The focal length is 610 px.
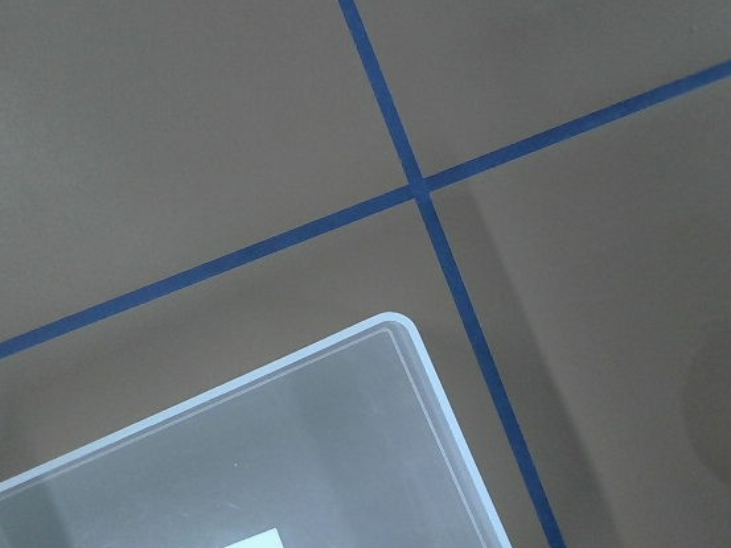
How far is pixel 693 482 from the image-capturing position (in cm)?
39.7

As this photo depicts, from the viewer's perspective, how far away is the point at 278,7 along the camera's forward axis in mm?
403

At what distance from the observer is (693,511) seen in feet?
1.302

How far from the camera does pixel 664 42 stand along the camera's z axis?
396 millimetres

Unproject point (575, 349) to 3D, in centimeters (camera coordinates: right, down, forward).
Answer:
(13.7, 4.9, 39.9)

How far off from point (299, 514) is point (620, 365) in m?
0.230

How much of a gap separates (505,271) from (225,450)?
0.711ft

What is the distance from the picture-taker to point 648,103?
0.397 meters

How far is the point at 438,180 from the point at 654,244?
148mm

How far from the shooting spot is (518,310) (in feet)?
1.313

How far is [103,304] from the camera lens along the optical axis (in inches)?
16.04

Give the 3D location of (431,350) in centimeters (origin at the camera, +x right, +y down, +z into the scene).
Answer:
(4.3, 5.0, 40.2)

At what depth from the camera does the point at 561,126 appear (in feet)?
1.308

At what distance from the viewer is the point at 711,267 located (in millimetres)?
396

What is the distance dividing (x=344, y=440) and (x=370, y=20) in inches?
10.86

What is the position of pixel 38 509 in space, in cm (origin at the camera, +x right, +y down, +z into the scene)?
(-21.2, 15.3, 40.8)

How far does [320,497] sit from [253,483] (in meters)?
0.045

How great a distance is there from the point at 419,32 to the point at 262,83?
0.109m
